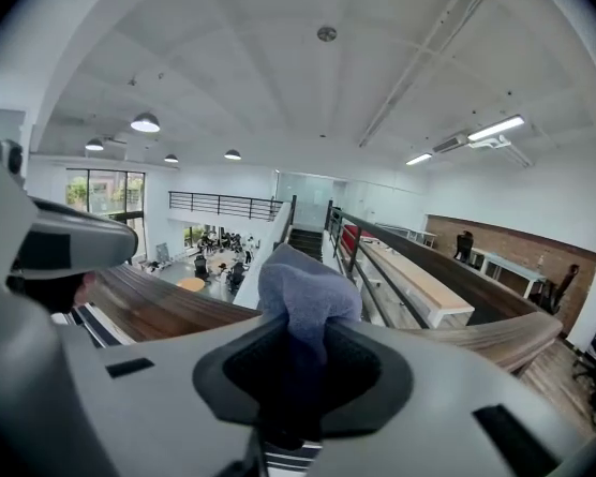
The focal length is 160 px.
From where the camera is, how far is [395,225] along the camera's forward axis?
5.571m

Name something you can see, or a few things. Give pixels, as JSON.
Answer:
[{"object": "blue cloth", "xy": [306, 286]}]

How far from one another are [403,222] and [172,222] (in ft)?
36.396

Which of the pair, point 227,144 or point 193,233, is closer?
point 227,144

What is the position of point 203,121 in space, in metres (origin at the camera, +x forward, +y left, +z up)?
(4.340, 3.224, 3.920)

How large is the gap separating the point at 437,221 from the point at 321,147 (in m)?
5.031

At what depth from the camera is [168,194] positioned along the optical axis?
7.002 metres

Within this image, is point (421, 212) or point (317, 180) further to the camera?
point (317, 180)

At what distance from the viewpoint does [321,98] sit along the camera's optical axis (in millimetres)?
3155

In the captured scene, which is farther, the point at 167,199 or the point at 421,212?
the point at 167,199

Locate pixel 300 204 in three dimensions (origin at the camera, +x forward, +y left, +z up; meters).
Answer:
(7.775, -0.125, 1.669)

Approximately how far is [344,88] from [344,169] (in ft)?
10.686

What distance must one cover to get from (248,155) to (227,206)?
7.662 ft

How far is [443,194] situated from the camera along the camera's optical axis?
4234mm

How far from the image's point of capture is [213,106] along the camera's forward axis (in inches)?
141.69

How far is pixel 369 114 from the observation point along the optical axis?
337.3cm

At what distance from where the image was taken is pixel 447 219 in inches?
161.54

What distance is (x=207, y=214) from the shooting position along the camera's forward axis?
694.3 centimetres
